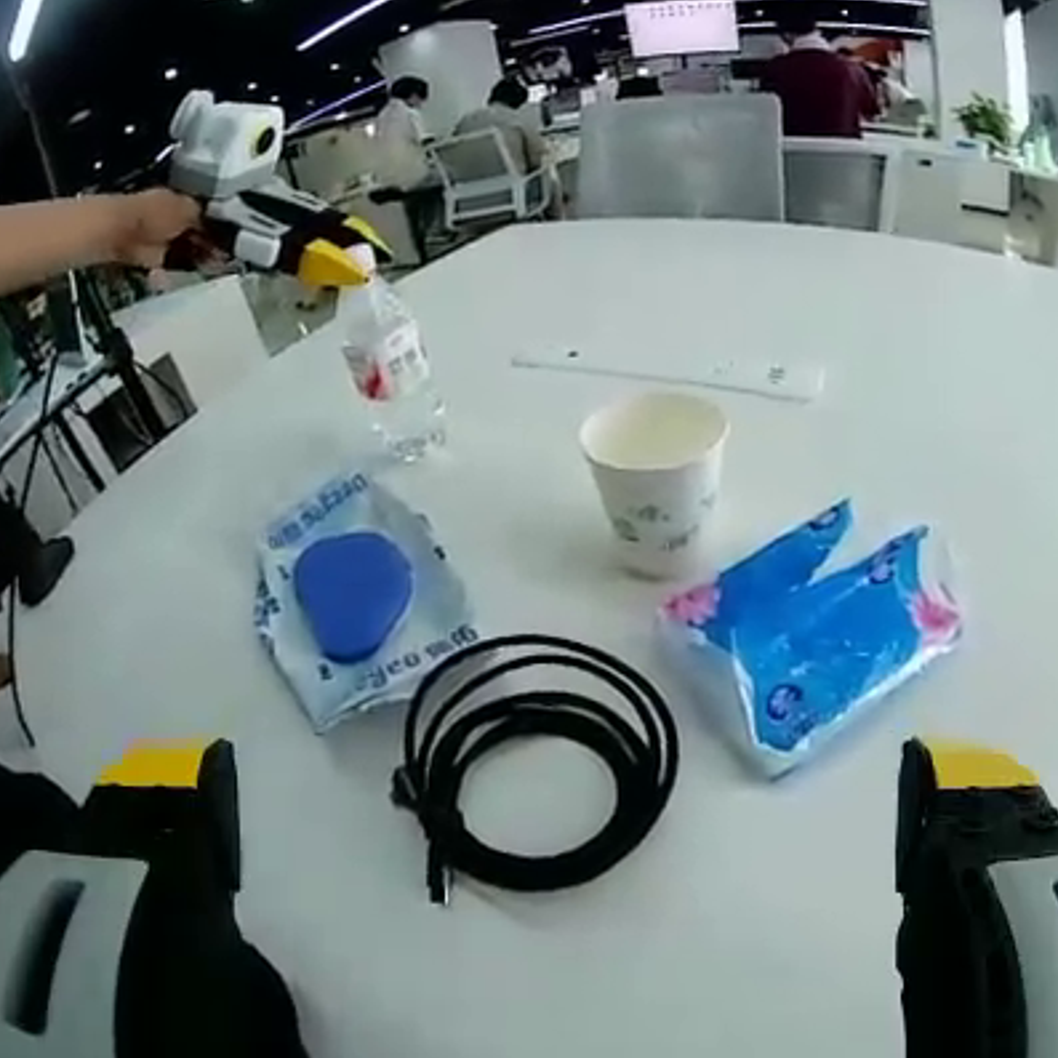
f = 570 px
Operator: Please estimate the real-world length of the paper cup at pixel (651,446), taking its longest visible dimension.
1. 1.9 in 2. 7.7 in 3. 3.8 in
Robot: 3. 3.8 in
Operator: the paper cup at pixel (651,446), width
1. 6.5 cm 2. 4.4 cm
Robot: 1. 6.5 cm
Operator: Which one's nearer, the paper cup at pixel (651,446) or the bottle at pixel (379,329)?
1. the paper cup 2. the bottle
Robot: 1. the paper cup
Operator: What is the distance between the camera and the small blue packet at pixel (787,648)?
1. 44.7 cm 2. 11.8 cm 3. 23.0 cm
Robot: 3. 23.0 cm
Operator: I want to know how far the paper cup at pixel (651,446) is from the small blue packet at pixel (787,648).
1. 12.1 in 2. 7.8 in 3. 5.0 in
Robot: 3. 5.0 in
